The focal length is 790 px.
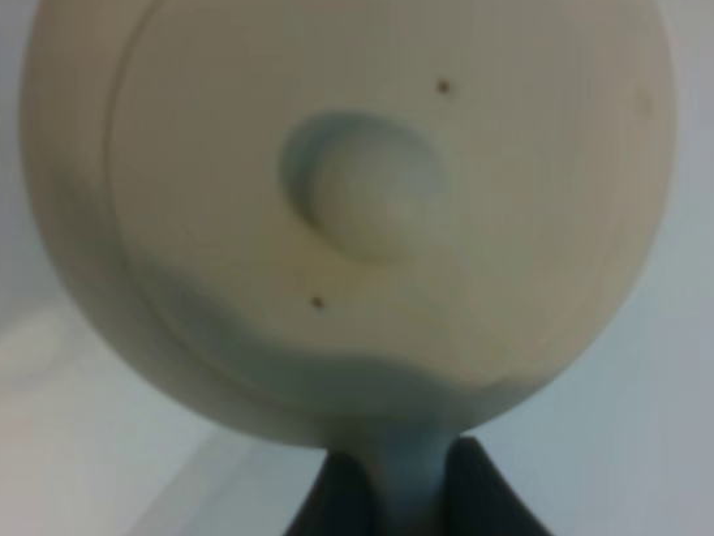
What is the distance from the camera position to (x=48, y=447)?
265mm

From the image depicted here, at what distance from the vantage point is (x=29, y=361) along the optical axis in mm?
228

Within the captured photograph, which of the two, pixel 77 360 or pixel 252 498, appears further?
pixel 252 498

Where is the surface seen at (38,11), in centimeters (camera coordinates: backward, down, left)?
(-15.6, -4.9, 6.1)

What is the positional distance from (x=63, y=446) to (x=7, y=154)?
0.132 meters

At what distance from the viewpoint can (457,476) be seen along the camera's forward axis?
0.102 meters

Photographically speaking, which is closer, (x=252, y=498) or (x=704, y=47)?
(x=704, y=47)

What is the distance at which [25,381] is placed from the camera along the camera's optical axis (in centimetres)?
23.2

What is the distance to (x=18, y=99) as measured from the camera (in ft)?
0.549

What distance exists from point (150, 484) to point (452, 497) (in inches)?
10.91

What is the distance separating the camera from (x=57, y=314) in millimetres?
223

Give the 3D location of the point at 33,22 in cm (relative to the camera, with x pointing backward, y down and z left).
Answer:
(-15.7, -4.8, 6.3)

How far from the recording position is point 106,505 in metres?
0.329

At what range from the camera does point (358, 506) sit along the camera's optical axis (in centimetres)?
9.6

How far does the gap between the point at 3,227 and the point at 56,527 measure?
16.5 centimetres

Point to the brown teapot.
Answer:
(211, 134)

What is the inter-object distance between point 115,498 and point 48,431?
84 millimetres

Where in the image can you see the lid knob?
(364, 197)
